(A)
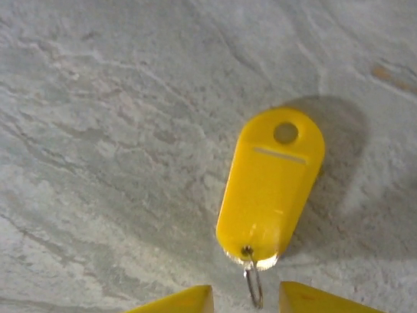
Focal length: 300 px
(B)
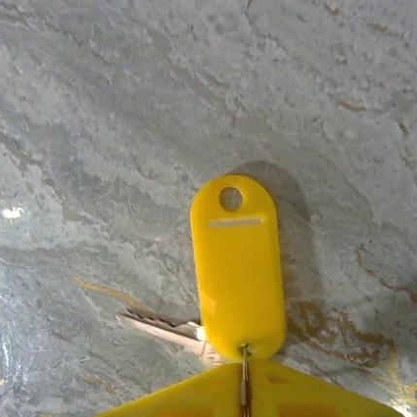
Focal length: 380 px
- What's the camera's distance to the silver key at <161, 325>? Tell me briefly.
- Roughly 0.109 meters.
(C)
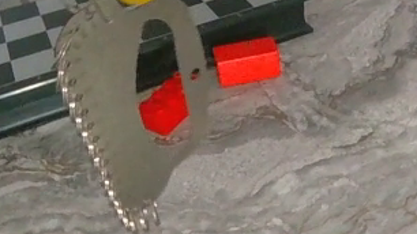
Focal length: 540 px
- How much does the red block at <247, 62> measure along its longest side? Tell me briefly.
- Approximately 0.060 meters.
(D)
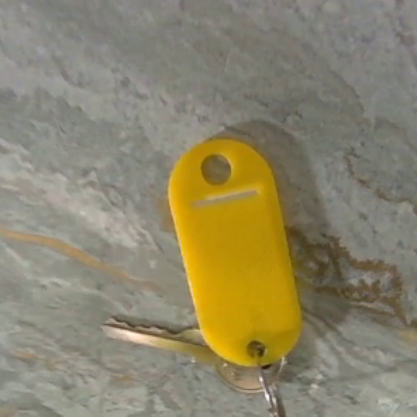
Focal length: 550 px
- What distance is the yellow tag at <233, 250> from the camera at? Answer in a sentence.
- That's 0.112 meters.
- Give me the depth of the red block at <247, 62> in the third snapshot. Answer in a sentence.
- The camera is 0.504 meters from the red block at <247, 62> in the third snapshot.
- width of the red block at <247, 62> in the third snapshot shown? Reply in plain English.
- The red block at <247, 62> in the third snapshot shown: about 0.041 meters.
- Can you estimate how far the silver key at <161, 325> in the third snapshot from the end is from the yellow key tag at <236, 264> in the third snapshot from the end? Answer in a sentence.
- My estimate is 0.032 meters.
